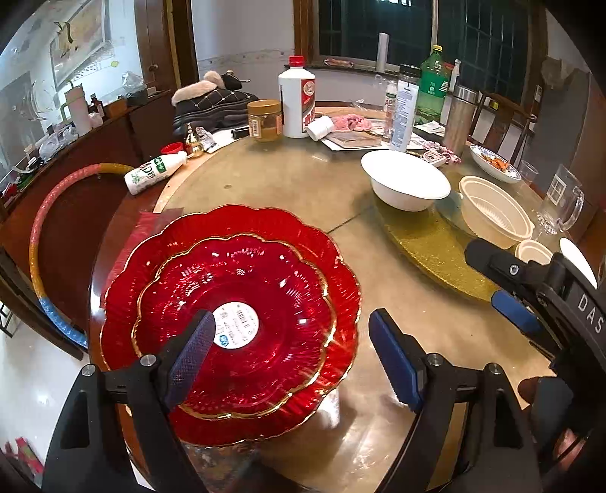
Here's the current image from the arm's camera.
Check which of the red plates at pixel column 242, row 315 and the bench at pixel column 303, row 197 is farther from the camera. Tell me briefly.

The bench is deeper.

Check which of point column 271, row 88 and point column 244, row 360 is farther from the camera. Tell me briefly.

Point column 271, row 88 is deeper.

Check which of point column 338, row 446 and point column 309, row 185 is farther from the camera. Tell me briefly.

Point column 309, row 185 is deeper.

